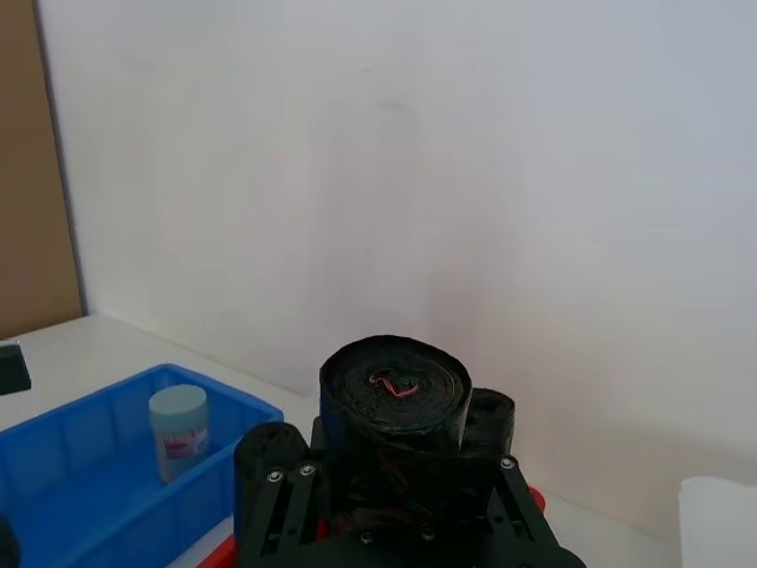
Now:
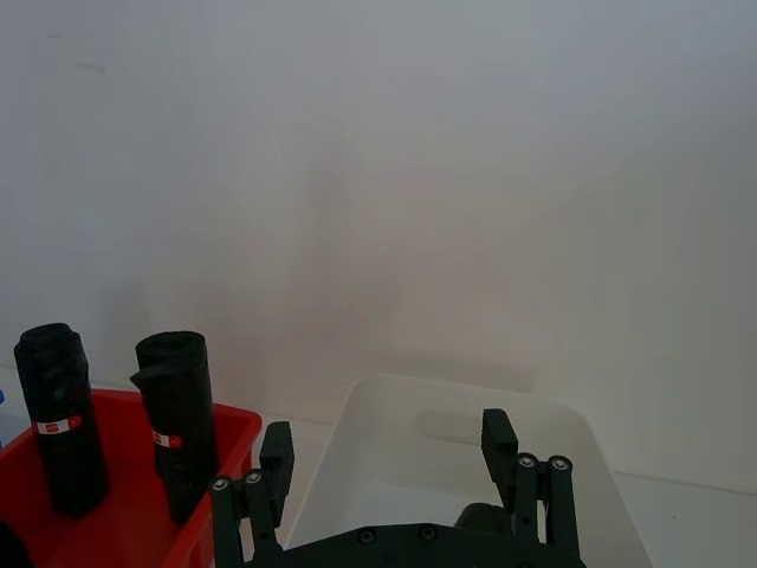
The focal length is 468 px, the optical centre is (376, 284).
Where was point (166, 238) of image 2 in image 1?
[439, 278]
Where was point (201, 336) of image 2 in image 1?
[509, 400]
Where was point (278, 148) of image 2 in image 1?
[590, 188]
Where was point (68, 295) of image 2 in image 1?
[331, 323]
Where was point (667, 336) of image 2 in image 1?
out of view
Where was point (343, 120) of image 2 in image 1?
[687, 155]
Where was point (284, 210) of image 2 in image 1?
[585, 258]
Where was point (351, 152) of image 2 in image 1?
[692, 194]
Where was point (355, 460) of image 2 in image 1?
out of view
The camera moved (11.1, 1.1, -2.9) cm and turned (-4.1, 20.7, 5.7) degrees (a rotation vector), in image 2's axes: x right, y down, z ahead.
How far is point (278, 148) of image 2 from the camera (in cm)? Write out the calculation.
In image 1: (590, 188)
Lens distortion: small
With the camera's turn undone = (590, 188) rotated by (4.1, -20.7, -5.7) degrees = (399, 151)
Disparity in x = 399 - 278 = 121 px
Pixels from centre = 399 - 376 = 23 px
Depth = (focal length * move right - pixels from centre * move ahead) / disparity = (468 * 11.1 - 23 * (-2.9)) / 121 = (5194.8 - (-66.7)) / 121 = 5261.5 / 121 = 43.5 cm
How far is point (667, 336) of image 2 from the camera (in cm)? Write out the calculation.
In image 1: out of view, so can't triangulate
Estimated depth ~ 41.8 cm
